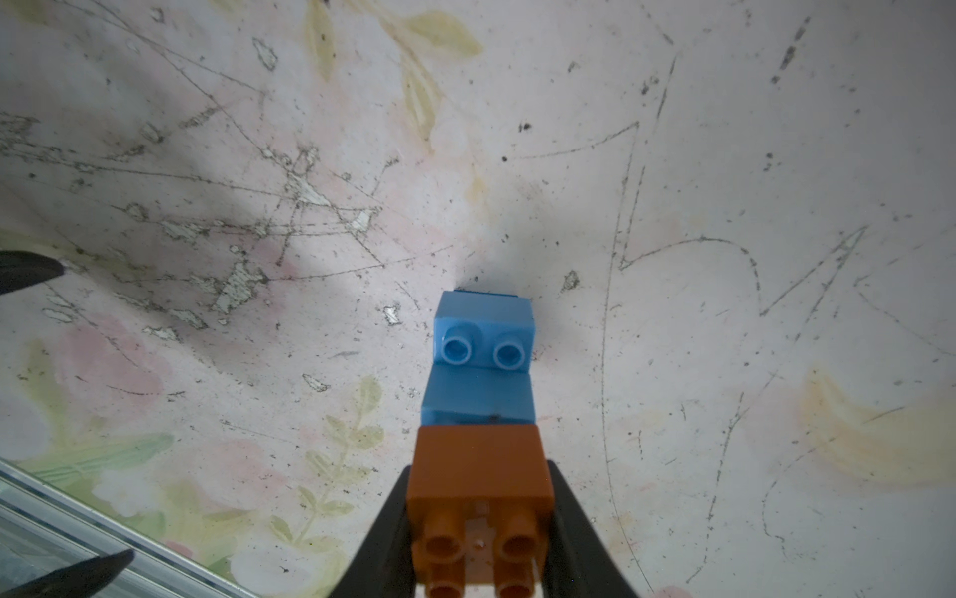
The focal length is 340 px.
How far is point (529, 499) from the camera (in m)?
0.071
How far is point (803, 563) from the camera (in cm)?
22.2
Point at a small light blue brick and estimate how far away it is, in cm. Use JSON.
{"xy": [469, 395], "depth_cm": 9.7}
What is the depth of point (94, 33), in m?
0.130
